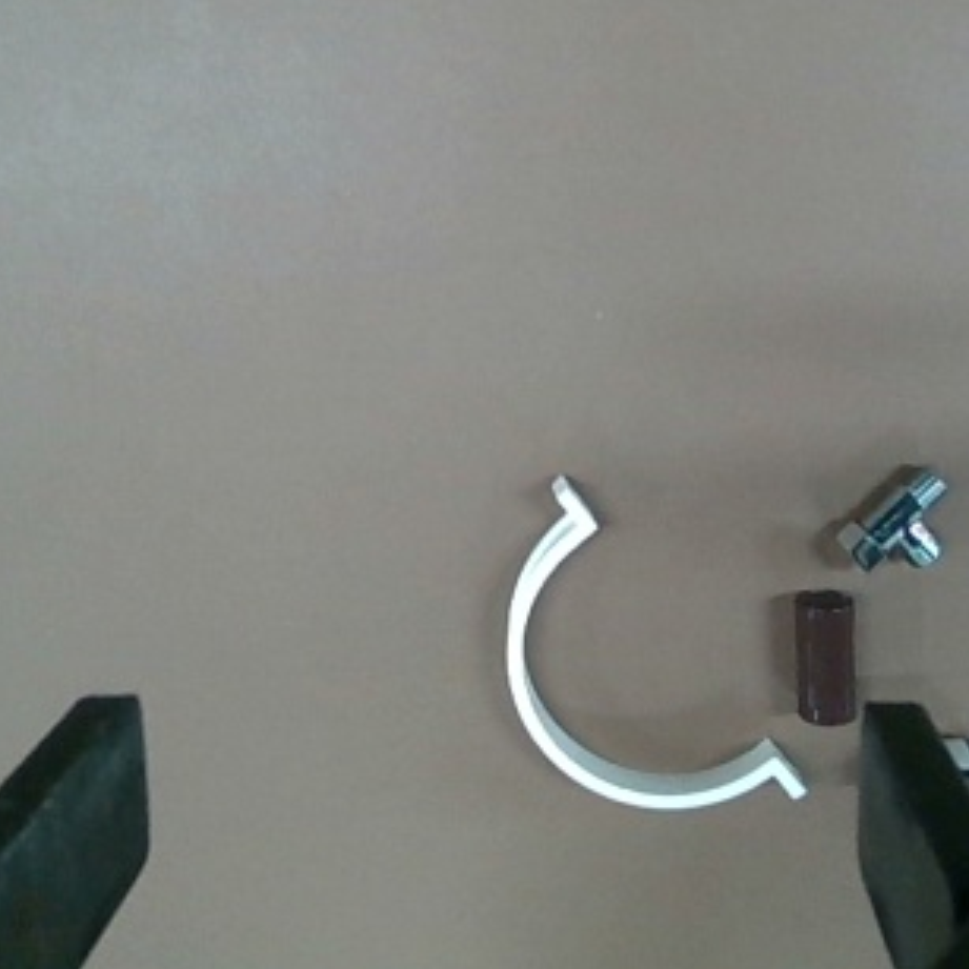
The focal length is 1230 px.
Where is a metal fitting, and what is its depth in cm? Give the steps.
Pixel: (888, 531)
Opposite edges: (863, 569), (945, 487)
Span in the image = sqrt((945 - 863)^2 + (569 - 487)^2) = 116 px
Actual span ≈ 5.8 cm
Distance = focal length * actual span / span in the image = 1230 * 5.8 / 116 = 61.5 cm
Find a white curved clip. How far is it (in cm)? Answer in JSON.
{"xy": [642, 787], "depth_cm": 61.5}
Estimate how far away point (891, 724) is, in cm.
14.7
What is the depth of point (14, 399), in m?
0.60
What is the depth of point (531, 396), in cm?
61.2
